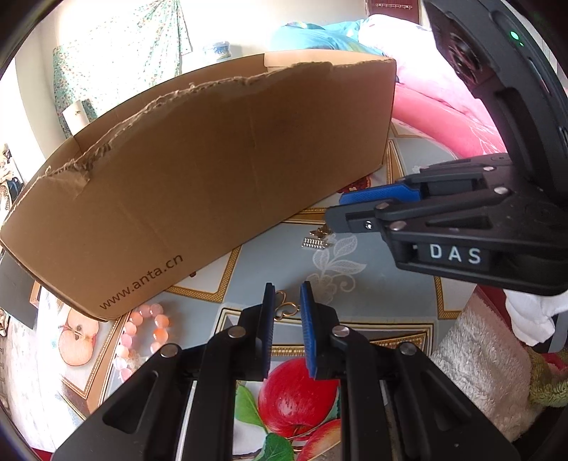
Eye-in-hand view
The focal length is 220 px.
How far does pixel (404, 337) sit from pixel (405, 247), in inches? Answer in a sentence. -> The estimated distance from pixel (404, 337) to pixel (405, 247) is 2.6 inches.
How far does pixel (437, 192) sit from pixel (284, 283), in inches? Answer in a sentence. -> The estimated distance from pixel (437, 192) to pixel (284, 283) is 4.5 inches.
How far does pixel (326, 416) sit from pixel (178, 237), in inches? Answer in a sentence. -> The estimated distance from pixel (326, 416) to pixel (178, 237) is 5.1 inches.
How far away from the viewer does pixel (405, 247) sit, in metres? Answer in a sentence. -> Relative to the camera, pixel (405, 247) sits at a depth of 0.074 metres.
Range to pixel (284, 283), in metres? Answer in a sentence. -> Pixel (284, 283) has a depth from the camera of 0.136 metres.
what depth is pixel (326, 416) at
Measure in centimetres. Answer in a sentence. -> The camera is separated from pixel (326, 416) by 8.3 centimetres.
